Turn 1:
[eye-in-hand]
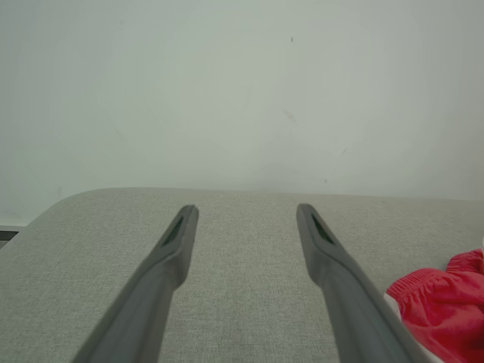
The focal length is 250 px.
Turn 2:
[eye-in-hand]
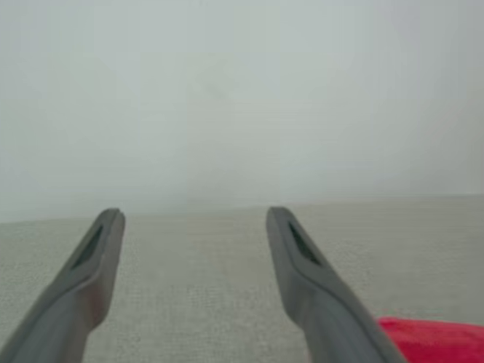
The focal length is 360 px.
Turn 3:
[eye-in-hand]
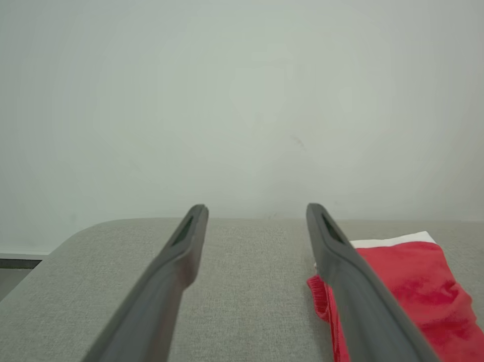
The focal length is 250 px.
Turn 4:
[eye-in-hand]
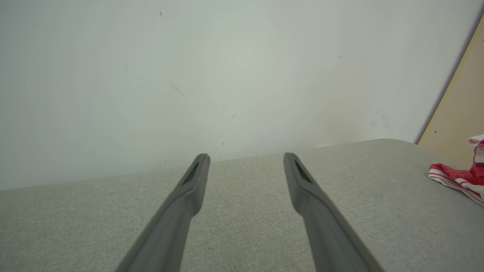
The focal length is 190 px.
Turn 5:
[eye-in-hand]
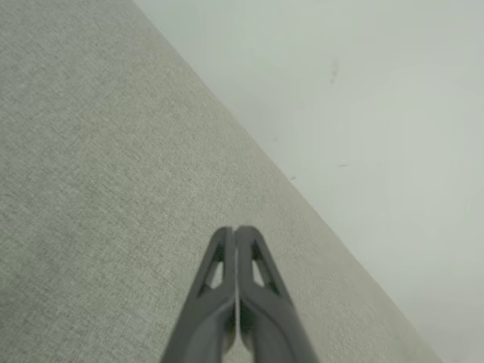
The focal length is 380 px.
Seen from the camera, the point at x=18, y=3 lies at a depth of 0.253 m.
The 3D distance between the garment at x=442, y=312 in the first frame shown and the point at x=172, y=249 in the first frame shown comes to 0.220 m.
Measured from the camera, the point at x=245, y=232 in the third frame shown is 0.395 m away.
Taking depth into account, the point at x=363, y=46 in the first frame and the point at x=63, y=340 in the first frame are 0.705 m apart.
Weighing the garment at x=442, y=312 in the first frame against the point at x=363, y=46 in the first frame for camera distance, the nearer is the garment at x=442, y=312 in the first frame.
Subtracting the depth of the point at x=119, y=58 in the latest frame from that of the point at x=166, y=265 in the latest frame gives -0.093 m.
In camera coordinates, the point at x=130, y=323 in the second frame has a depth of 0.262 m.
